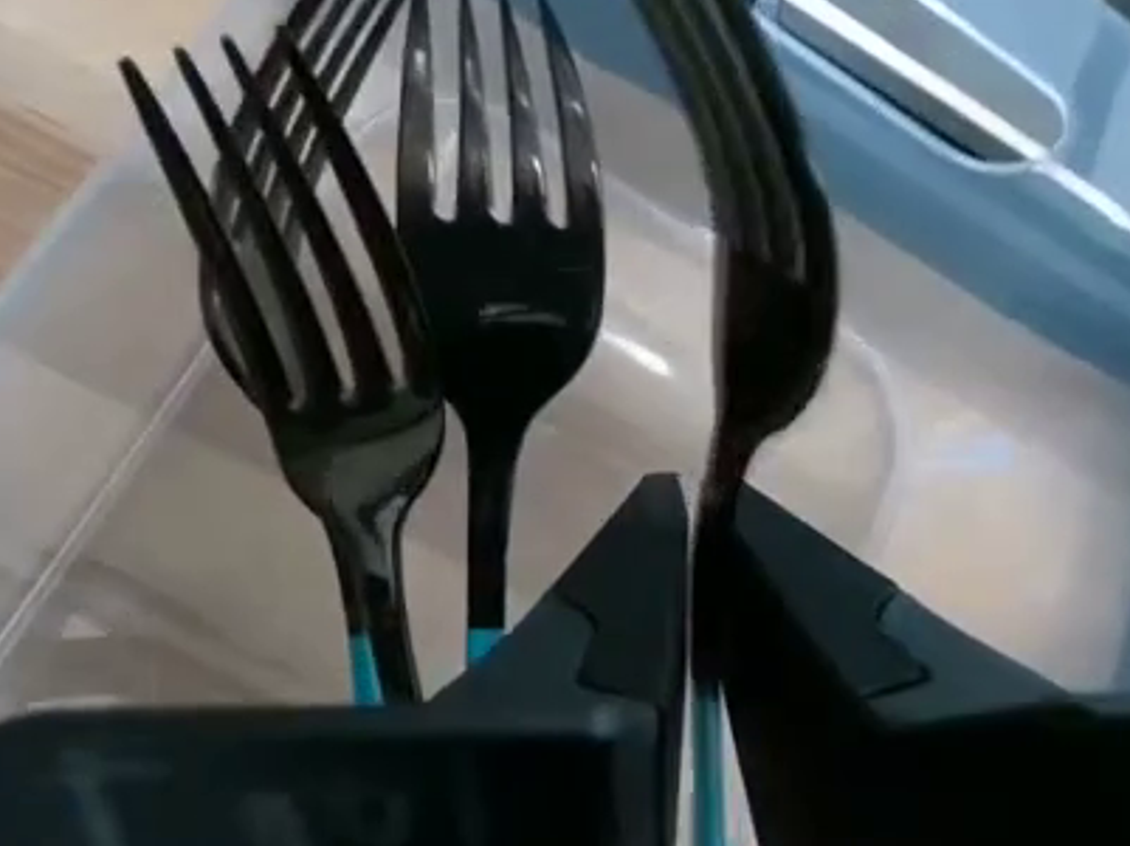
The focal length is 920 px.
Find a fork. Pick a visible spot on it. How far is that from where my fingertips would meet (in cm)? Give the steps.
Where the fingertips would meet: at (707, 512), depth ~ 10.9 cm
Fork: at (505, 272), depth ~ 11.4 cm
Forward = object depth - fingertip depth = 11.4 - 10.9 = 0.5 cm
Right of the fingertips ~ -2.5 cm
Down from the fingertips ~ -2.9 cm
Straight-line distance = sqrt(forward**2 + right**2 + down**2) = sqrt(0.5**2 + (-2.5)**2 + (-2.9)**2) = 3.9 cm
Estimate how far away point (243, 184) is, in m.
0.102
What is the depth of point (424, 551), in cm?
14.8
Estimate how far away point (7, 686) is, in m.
0.127
